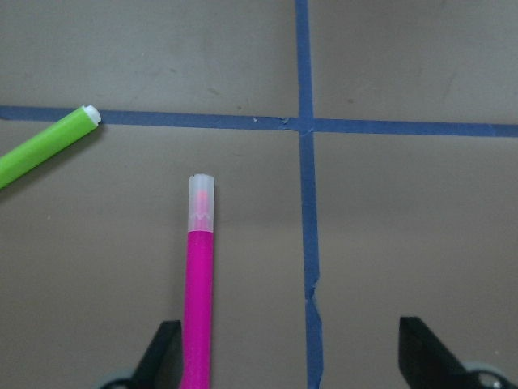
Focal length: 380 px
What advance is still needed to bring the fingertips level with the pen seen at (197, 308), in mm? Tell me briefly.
I'd say 53 mm.
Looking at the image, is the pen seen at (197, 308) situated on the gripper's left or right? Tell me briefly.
The answer is left.
